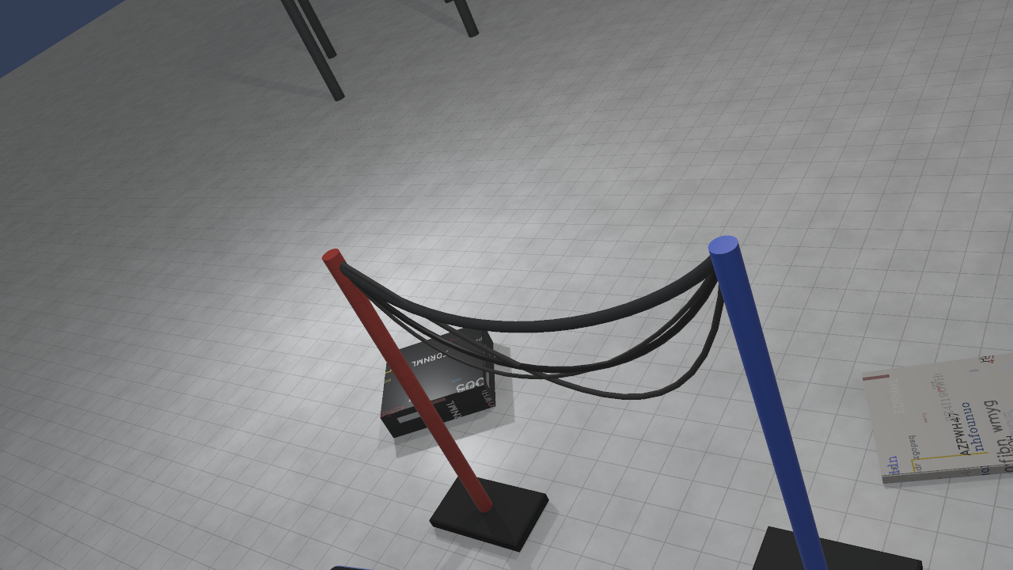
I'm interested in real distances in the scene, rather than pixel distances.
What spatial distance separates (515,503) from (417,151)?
100.4cm

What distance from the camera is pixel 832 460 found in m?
0.824

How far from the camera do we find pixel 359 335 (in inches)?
51.33

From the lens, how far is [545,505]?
2.982 feet

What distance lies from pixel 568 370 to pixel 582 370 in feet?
0.045

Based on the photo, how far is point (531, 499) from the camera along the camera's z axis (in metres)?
0.906

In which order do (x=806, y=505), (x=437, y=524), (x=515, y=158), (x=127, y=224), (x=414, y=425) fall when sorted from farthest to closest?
1. (x=127, y=224)
2. (x=515, y=158)
3. (x=414, y=425)
4. (x=437, y=524)
5. (x=806, y=505)

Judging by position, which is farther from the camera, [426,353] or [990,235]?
[426,353]

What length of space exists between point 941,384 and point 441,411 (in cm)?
55.8

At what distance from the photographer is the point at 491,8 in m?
2.305

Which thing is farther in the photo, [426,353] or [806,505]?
[426,353]

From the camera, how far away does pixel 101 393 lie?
1.463m

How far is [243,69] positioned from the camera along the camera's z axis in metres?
2.783

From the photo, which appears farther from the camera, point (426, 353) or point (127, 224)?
point (127, 224)

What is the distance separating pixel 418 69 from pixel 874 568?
5.623 feet

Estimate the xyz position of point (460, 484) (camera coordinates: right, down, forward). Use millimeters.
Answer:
(-52, 224, 962)

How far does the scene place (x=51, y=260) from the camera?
2065 millimetres

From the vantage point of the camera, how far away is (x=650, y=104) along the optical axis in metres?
1.532

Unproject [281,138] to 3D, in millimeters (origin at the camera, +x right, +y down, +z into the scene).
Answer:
(-559, -362, 2125)

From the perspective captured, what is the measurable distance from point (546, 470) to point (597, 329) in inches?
8.91

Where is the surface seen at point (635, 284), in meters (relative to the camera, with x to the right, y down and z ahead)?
(0.173, -0.001, 1.147)

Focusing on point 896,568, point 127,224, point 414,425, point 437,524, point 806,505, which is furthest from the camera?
point 127,224

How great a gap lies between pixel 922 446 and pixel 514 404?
0.457 metres
